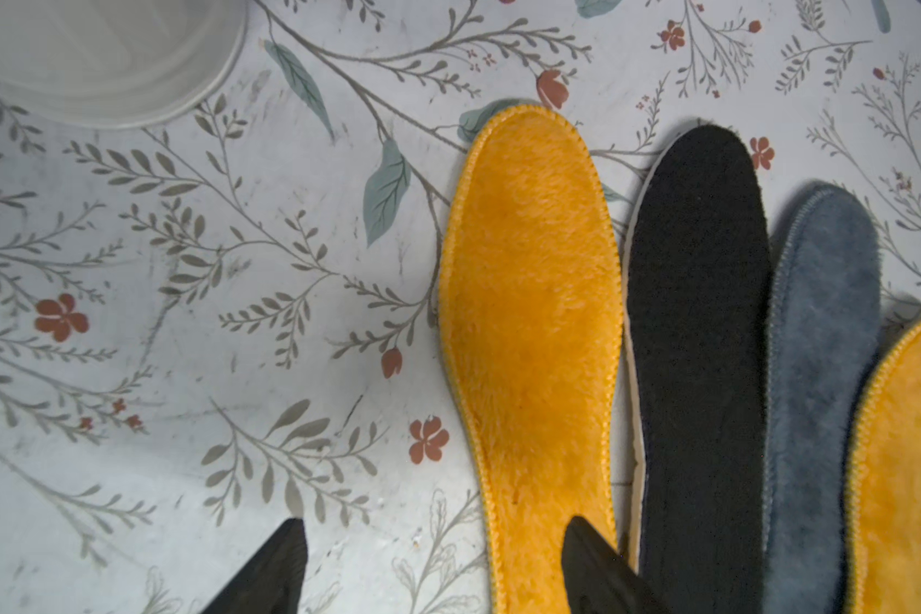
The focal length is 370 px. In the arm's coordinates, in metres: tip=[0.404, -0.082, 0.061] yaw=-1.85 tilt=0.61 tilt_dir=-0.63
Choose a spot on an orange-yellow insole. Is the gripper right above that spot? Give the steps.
Orange-yellow insole: pixel (529, 272)
Spot straight below the gripper: (405, 482)
Offset right in the image ≈ 0.049 m
Offset up in the image ≈ 0.075 m
Image right, in the arm's axes = (cos(yaw), sin(yaw)) = (cos(-1.85), sin(-1.85)) = (-0.276, -0.961)
Image up, in the arm's axes = (-sin(yaw), cos(yaw)) = (0.961, -0.276)
Move = offset right × image right + offset up × image up = 0.049 × (-0.276, -0.961) + 0.075 × (0.961, -0.276) = (0.059, -0.068) m
Goal = tip + move = (0.404, -0.082) + (0.059, -0.068) = (0.463, -0.150) m
Length of the move = √(0.059² + (-0.068)²) = 0.090 m
Lined up (within 0.02 m)? 0.090 ≥ 0.02, so no
